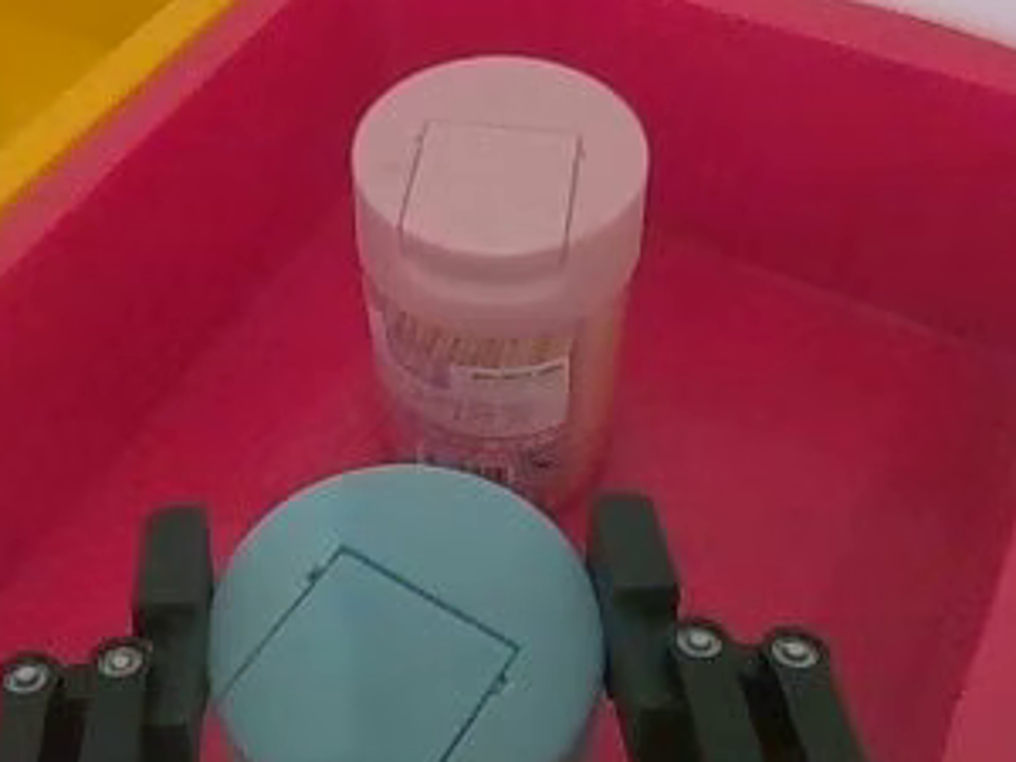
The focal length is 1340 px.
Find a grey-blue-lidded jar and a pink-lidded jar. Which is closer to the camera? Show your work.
Grey-blue-lidded jar: pixel (404, 655), depth ≈ 15.4 cm
Pink-lidded jar: pixel (496, 171), depth ≈ 22.1 cm
Comparison: 15.4 < 22.1
Answer: grey-blue-lidded jar
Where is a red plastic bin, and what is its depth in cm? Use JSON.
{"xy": [919, 225], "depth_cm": 27.6}
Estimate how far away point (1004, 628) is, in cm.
17.1
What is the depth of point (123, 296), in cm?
26.1
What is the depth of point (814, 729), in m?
0.14
